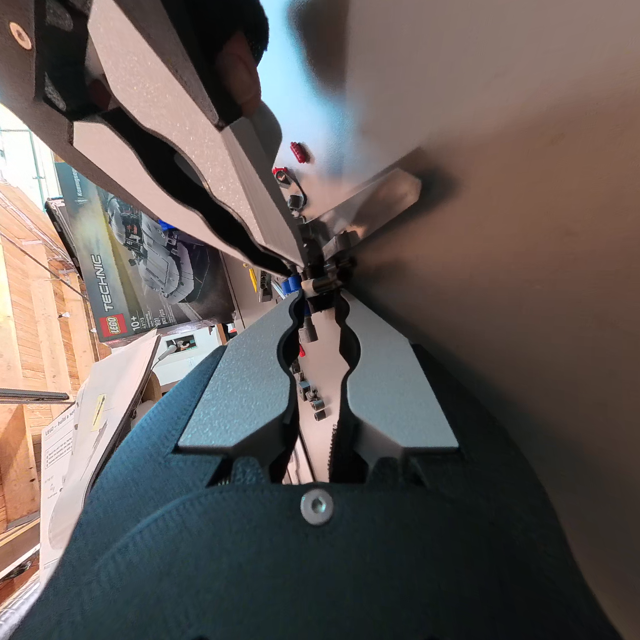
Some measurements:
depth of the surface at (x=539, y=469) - 0.08 m
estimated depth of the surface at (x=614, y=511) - 0.06 m
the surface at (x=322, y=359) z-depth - 0.21 m
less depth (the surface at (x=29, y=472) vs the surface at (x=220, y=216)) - the surface at (x=220, y=216)
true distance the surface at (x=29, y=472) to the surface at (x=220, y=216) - 5.14 m
